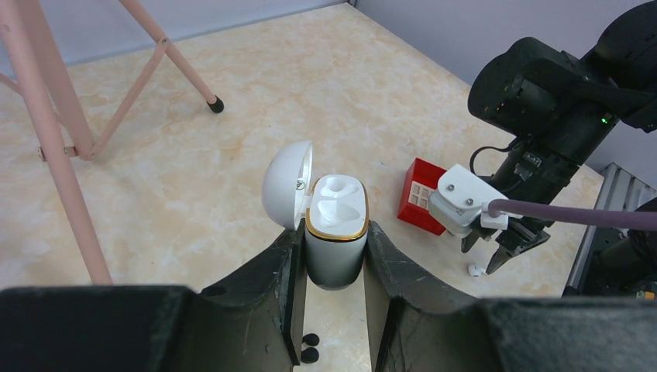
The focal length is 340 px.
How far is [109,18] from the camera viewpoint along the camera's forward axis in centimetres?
50.8

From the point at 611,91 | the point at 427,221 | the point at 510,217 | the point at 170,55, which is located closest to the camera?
the point at 611,91

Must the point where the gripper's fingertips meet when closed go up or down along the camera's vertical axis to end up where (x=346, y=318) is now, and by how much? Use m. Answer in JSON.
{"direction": "down", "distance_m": 0.122}

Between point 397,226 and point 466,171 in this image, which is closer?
point 466,171

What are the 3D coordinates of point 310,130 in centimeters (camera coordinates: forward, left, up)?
(52.0, 3.7, 8.6)

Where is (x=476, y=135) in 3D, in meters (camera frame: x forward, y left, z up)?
(0.633, -0.271, 0.096)

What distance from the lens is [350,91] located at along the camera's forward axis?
613 mm

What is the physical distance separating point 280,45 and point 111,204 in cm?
43.3

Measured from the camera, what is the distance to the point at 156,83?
0.498 m

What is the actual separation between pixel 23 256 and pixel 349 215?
36.2 cm

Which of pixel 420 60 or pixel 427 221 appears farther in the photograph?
pixel 420 60

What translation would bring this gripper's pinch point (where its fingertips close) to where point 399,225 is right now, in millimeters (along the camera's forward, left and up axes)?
(303, -88, -33)

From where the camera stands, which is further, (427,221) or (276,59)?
(276,59)

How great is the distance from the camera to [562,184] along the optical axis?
307 mm

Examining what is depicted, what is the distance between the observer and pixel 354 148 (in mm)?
522

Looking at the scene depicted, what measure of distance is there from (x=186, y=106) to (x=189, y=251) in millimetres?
234

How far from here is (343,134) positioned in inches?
21.08

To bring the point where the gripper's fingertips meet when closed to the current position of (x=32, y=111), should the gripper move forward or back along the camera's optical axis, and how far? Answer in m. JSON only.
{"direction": "forward", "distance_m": 0.068}

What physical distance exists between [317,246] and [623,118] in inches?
11.30

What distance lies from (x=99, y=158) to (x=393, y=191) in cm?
38.0

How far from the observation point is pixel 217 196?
0.407 m

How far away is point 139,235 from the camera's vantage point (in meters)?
0.353

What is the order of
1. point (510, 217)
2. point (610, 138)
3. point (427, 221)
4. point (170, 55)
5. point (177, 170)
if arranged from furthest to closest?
point (610, 138) → point (427, 221) → point (177, 170) → point (170, 55) → point (510, 217)

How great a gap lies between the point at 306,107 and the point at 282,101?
4.0 centimetres

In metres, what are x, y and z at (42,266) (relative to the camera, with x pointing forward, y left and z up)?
(0.312, 0.274, -0.076)

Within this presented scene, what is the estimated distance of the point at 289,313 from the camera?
0.082 m

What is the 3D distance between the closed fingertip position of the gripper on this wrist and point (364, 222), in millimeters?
36
